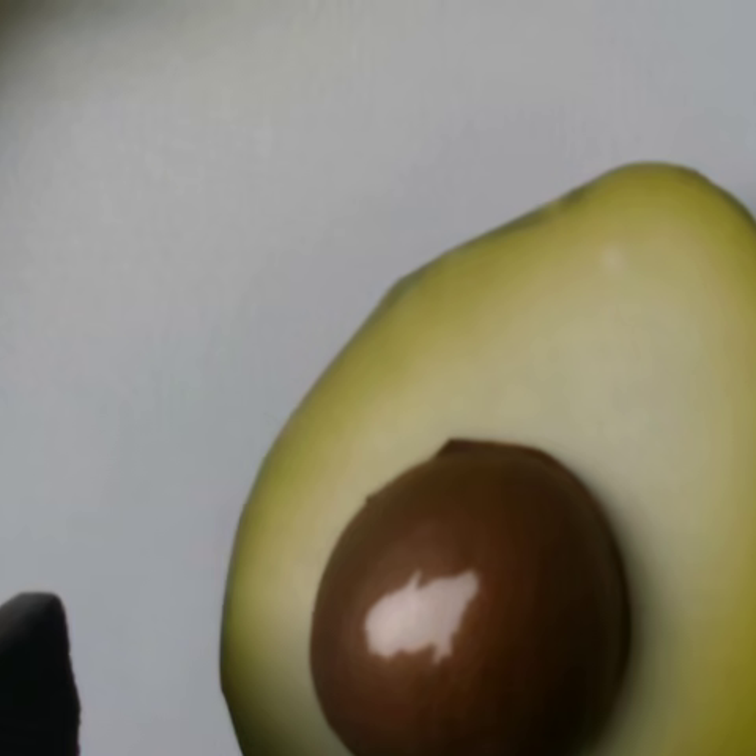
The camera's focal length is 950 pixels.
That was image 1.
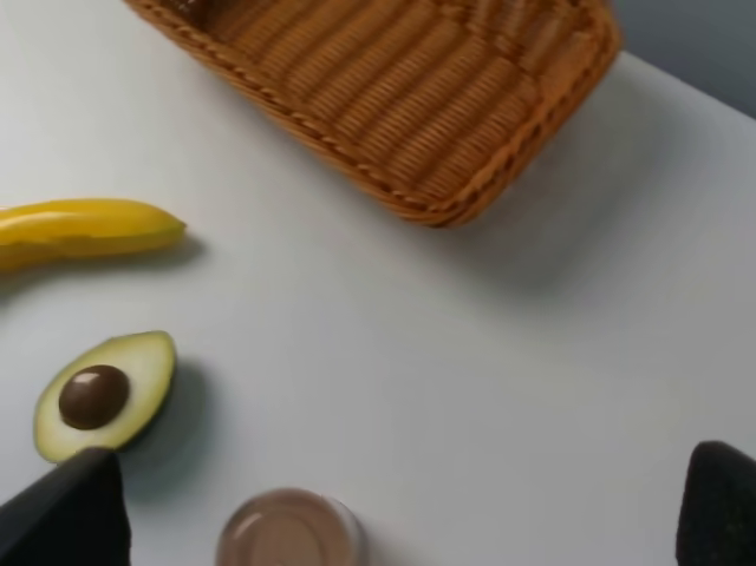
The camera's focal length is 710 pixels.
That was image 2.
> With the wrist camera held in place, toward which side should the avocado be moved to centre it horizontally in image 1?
left
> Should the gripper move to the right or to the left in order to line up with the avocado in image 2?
left
